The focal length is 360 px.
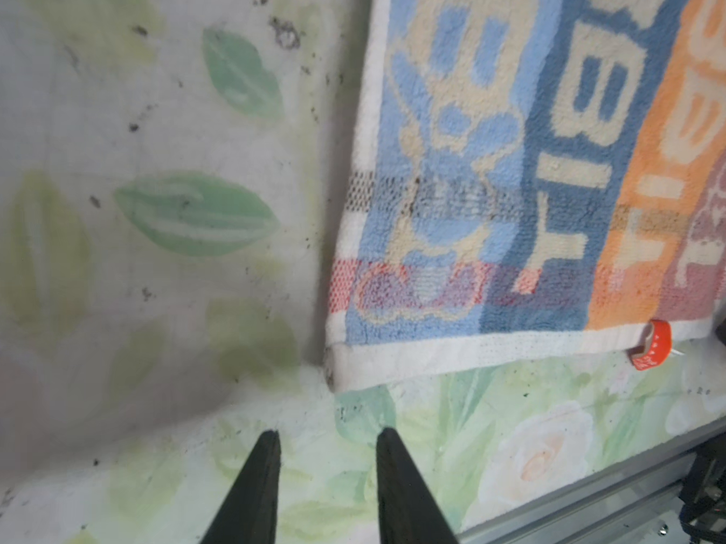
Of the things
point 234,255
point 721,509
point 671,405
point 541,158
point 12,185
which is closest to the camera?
point 12,185

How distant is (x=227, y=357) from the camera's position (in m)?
0.103

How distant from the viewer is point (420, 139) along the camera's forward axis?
0.107m

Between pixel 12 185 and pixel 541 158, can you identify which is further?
pixel 541 158

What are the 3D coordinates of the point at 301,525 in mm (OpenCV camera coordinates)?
(-24, 88, 140)

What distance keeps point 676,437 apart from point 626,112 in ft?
0.854

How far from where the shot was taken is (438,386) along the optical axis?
0.150m

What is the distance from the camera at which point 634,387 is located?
0.233m

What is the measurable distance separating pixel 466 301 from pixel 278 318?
6.8cm

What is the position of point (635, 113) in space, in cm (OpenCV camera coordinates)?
(10.3, -5.7, 14.5)

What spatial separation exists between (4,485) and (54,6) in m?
0.105

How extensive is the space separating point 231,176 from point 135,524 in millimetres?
101

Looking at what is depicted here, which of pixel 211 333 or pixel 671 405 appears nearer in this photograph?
pixel 211 333

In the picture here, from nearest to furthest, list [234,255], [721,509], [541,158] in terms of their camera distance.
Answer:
[234,255] < [541,158] < [721,509]

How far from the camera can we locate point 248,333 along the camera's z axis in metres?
0.103

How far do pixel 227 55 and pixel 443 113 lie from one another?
0.062m

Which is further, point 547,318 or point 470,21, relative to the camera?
point 547,318

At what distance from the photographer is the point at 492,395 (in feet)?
0.554

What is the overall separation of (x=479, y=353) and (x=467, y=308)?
0.021 m

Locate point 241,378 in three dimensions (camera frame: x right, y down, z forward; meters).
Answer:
(-0.037, 0.029, 0.107)

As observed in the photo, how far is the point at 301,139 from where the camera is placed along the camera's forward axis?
0.301 feet

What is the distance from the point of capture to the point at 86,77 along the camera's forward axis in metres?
0.067

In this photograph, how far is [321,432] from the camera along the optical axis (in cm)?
12.9
